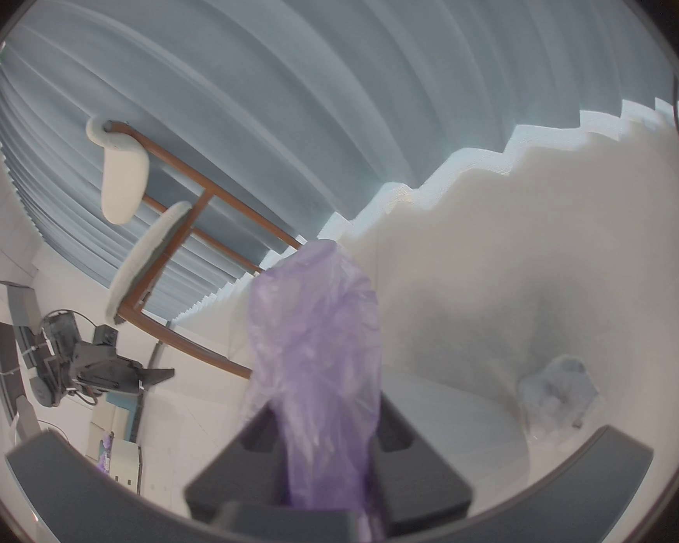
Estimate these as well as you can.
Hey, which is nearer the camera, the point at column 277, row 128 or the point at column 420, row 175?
Looks like the point at column 277, row 128.
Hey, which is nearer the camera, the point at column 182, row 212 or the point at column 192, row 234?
Looks like the point at column 182, row 212.
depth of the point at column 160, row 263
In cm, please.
About 42.7 cm from the camera.
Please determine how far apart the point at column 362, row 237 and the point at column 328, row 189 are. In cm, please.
Close to 16.2 cm.
